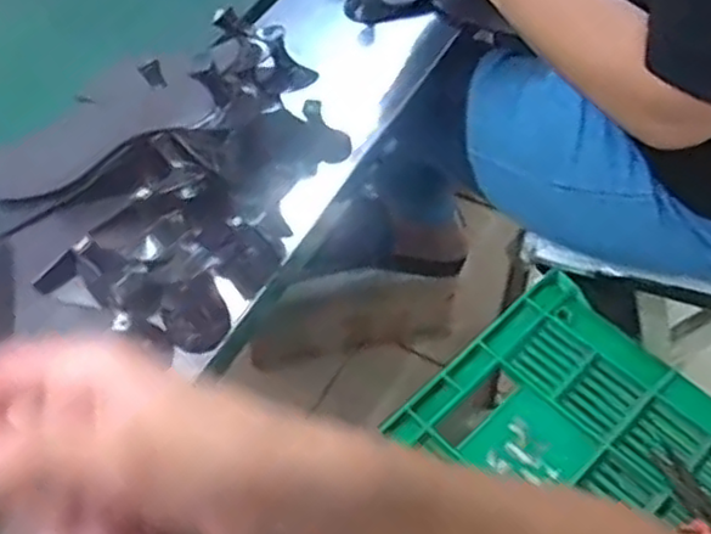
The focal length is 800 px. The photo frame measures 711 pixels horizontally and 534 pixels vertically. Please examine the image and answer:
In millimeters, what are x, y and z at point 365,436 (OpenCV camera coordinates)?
(1, 65, 324)

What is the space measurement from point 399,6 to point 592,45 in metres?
0.277

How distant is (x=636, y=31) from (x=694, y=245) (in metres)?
0.258

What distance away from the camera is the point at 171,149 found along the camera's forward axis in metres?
0.614

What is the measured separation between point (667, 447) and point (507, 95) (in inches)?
14.15

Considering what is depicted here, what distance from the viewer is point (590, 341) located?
0.858 m

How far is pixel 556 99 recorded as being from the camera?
0.776 metres

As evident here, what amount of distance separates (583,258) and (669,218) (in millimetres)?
112

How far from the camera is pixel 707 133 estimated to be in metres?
0.634

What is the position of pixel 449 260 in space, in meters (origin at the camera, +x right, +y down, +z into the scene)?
(0.141, -0.015, 1.322)

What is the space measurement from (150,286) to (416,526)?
0.326 metres

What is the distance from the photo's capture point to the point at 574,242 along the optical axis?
866 millimetres

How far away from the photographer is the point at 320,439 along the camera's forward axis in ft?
1.009

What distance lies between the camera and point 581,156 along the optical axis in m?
0.785

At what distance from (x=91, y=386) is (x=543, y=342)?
2.086 feet

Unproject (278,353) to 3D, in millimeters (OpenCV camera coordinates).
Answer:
(-144, 149, 1420)

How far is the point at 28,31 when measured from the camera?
3.193 ft

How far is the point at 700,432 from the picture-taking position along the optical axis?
0.803 meters
